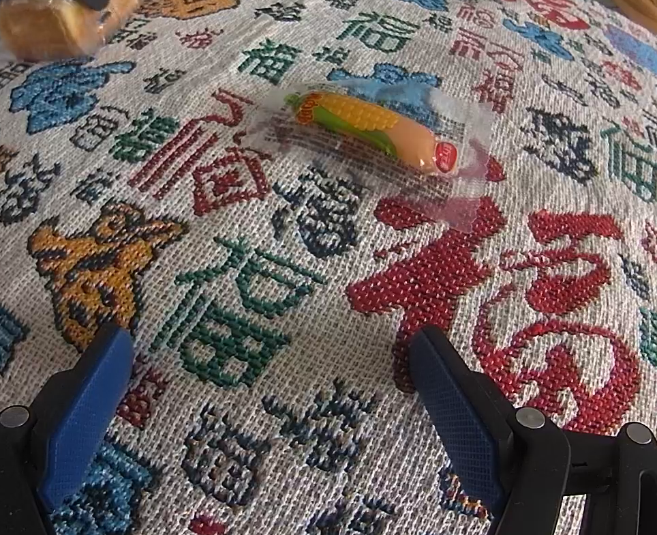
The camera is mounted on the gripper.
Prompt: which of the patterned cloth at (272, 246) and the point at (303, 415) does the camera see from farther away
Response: patterned cloth at (272, 246)

